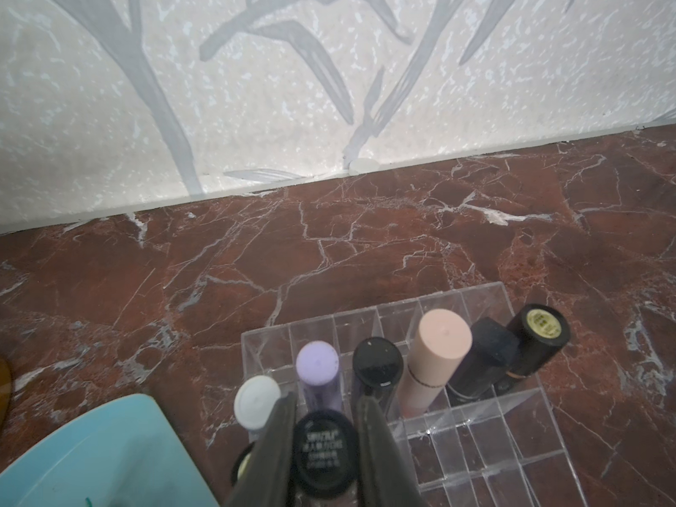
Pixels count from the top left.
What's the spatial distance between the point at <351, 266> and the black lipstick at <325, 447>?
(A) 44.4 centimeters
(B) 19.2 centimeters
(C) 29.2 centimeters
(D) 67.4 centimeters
(B) 19.2 centimeters

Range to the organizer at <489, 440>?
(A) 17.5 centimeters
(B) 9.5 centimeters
(A) 17.5 centimeters

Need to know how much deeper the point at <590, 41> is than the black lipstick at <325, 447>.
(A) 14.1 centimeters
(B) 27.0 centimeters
(B) 27.0 centimeters

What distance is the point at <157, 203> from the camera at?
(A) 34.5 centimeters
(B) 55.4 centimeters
(A) 34.5 centimeters

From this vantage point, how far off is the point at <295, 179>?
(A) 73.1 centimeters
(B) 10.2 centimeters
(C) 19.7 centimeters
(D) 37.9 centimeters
(D) 37.9 centimeters

